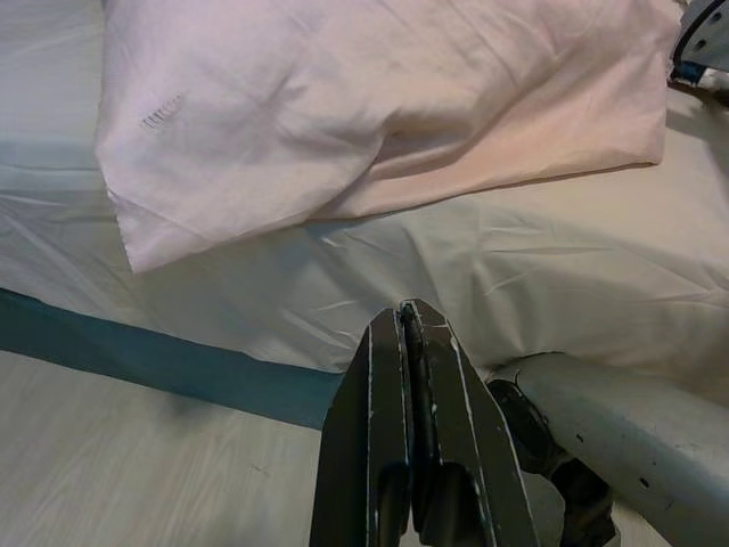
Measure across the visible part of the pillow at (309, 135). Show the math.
True span ≈ 41.7 cm
Edge pixels: (97, 135), (662, 135)
Span in the image = 662 - 97 = 565 px
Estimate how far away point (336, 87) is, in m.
0.272
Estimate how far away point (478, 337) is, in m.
0.407
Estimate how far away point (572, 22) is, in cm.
32.8
